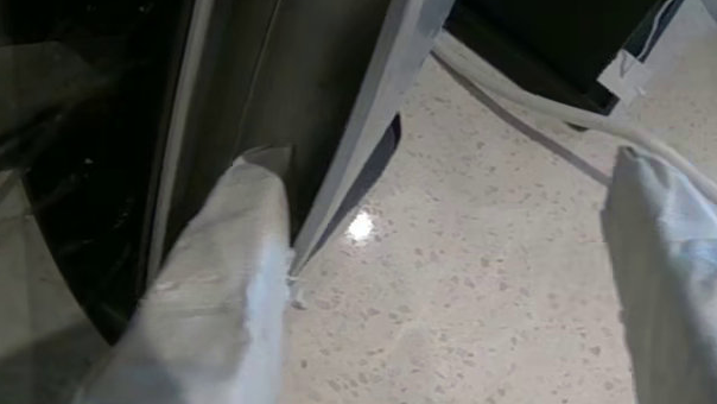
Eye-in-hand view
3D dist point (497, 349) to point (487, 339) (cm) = 0.6
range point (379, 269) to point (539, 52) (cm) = 15.7
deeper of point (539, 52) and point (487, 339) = point (539, 52)
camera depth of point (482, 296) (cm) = 31.0
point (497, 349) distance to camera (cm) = 29.6
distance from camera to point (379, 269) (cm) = 30.0
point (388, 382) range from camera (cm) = 27.3
